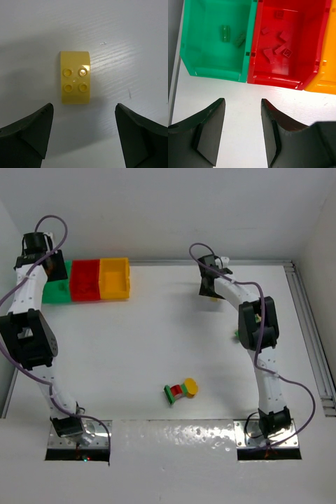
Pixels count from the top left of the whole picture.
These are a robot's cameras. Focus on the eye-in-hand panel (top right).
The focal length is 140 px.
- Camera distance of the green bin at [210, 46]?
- 12.0 in.
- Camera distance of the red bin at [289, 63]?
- 12.1 in.
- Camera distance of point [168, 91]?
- 14.5 in.
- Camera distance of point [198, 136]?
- 2.8 in.
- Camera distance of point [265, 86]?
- 12.5 in.
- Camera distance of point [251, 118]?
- 12.8 in.
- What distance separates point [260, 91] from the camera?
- 12.6 in.
